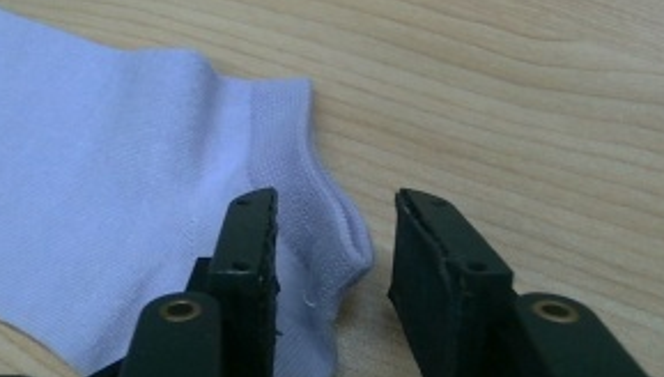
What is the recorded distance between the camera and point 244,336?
69mm

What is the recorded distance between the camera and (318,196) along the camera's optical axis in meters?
0.097

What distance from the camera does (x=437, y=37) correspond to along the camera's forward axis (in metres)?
0.154

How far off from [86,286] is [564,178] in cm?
12.2

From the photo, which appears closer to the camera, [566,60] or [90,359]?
[90,359]

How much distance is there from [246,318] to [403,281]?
34 millimetres

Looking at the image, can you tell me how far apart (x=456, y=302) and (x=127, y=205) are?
8.7cm

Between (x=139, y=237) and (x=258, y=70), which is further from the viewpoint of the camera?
(x=258, y=70)

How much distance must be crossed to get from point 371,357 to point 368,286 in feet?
0.052

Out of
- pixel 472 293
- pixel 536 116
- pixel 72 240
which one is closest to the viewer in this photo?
pixel 472 293

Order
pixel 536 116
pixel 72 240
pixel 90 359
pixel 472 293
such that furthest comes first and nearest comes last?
pixel 536 116 > pixel 72 240 > pixel 90 359 > pixel 472 293

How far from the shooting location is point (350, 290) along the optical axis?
0.108 meters

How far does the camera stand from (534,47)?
0.501 feet

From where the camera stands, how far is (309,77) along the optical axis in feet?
0.481

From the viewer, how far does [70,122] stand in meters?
0.137

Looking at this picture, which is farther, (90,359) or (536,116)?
(536,116)

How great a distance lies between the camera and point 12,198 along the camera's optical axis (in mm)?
126

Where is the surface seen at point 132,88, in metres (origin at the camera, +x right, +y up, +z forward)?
(-0.057, 0.029, 0.139)

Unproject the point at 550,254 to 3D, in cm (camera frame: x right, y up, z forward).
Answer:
(5.2, -1.6, 12.3)

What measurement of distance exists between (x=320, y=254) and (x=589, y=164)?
8.1 centimetres

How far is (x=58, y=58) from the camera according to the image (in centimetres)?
14.7

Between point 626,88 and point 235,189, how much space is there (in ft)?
0.371

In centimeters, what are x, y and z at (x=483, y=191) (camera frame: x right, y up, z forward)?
(3.8, -0.1, 13.1)
